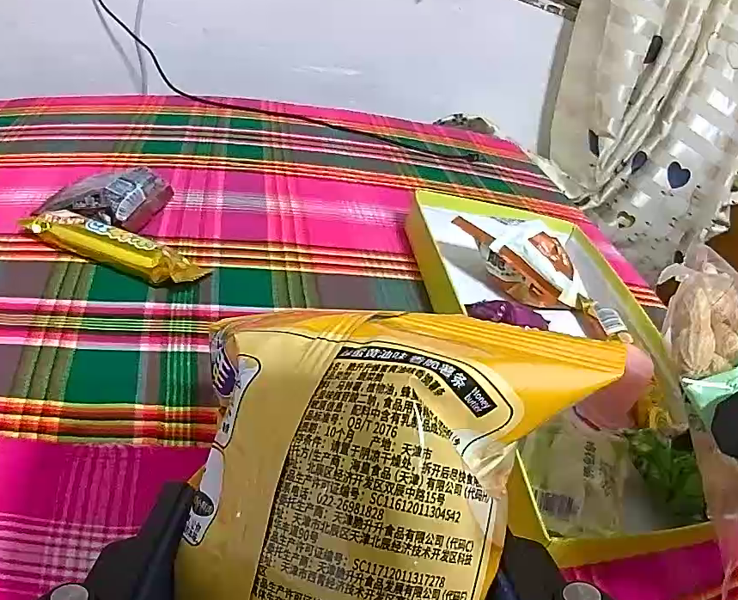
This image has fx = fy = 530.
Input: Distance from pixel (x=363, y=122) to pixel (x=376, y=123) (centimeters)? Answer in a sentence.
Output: Pixel (x=376, y=123) and pixel (x=363, y=122) sit about 1.9 cm from each other.
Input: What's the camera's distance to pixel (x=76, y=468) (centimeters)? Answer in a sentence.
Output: Pixel (x=76, y=468) sits 18.8 cm from the camera.
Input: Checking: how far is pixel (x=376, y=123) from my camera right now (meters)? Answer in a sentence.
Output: Pixel (x=376, y=123) sits 0.614 m from the camera.
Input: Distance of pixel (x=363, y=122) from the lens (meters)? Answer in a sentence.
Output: Along the camera's viewing axis, pixel (x=363, y=122) is 0.603 m out.
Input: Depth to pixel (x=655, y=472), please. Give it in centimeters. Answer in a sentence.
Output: Along the camera's viewing axis, pixel (x=655, y=472) is 23.3 cm out.
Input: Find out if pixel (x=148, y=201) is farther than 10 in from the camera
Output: yes
